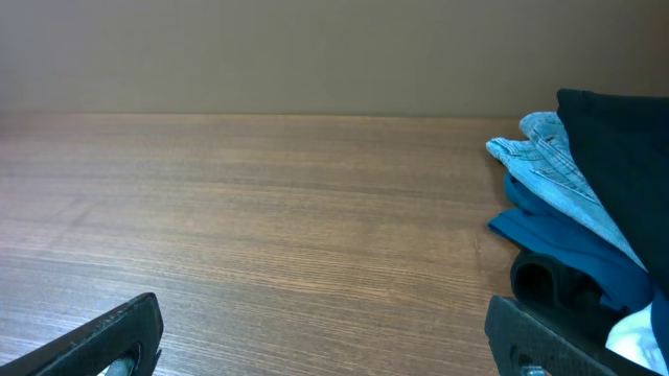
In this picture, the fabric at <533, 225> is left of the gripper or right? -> right
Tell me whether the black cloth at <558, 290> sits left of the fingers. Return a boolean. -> False
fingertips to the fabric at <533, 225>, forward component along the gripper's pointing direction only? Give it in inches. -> 7.9
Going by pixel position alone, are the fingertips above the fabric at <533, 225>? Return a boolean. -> False
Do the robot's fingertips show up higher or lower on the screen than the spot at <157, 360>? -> Higher
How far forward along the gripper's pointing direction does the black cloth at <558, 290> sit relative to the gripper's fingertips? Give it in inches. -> 5.0
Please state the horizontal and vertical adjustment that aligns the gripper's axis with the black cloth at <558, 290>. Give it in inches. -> right: 6.7, down: 4.1
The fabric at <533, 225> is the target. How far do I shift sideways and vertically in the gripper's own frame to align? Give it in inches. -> right: 7.4, down: 3.6
